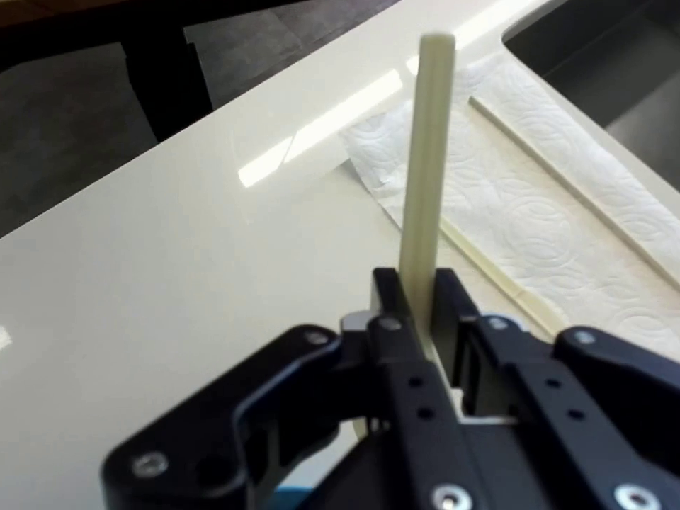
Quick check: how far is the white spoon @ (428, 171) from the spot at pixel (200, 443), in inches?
Just about 3.9 in.
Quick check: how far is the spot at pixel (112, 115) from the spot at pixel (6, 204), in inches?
Just about 14.6 in.
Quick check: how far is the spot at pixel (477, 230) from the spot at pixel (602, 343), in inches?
Just about 10.8 in.
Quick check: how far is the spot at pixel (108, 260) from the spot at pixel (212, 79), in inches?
Just about 49.4 in.
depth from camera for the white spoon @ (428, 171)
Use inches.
Depth: 6.0 in.
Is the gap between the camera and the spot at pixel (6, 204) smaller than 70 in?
yes
